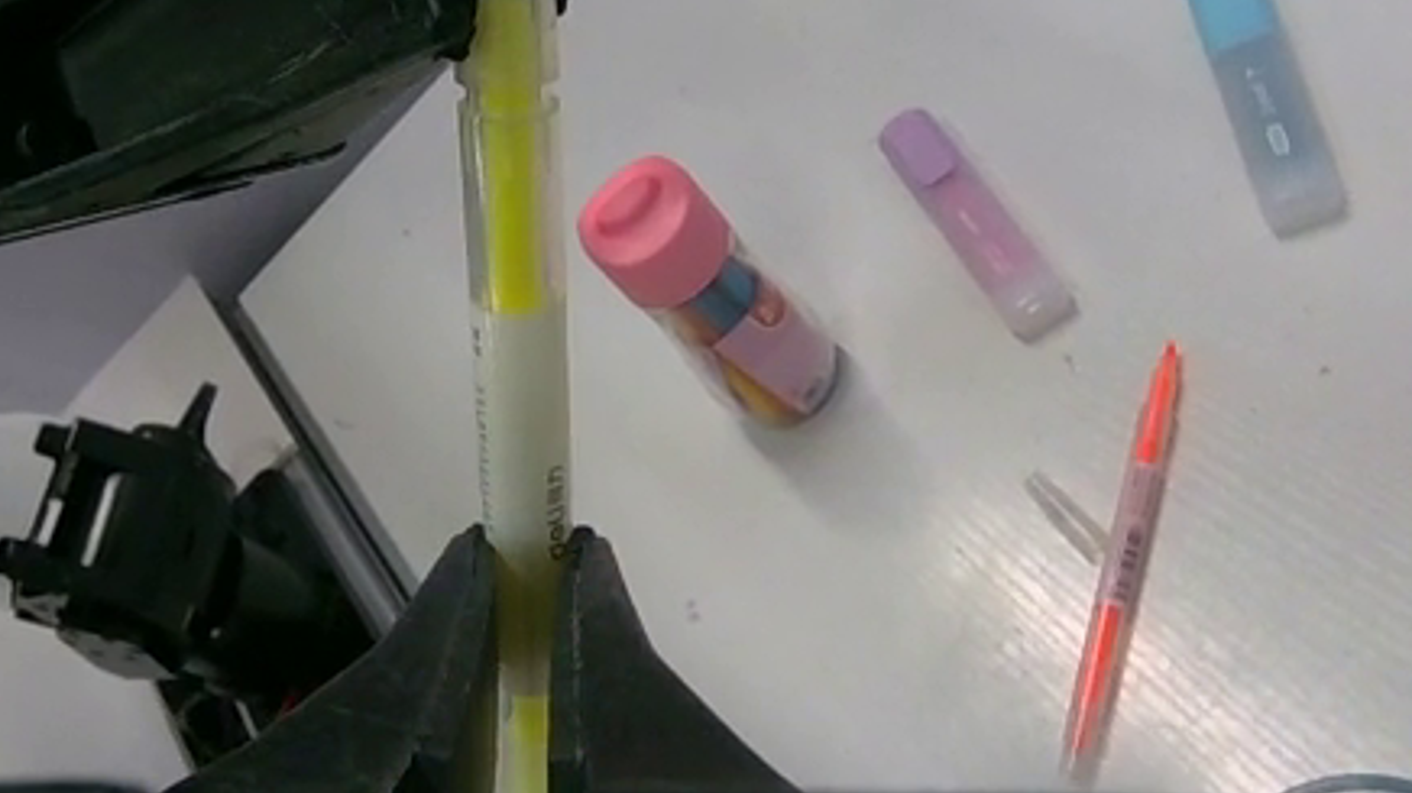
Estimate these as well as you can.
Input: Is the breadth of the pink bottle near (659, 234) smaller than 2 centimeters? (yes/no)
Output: No.
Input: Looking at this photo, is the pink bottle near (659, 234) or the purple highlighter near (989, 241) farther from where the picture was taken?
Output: The purple highlighter.
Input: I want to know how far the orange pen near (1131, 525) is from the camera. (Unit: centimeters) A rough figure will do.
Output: 39 centimeters.
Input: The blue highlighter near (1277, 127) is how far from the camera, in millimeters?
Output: 418 millimeters.
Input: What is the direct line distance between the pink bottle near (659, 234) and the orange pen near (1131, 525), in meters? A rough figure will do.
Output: 0.17 meters.
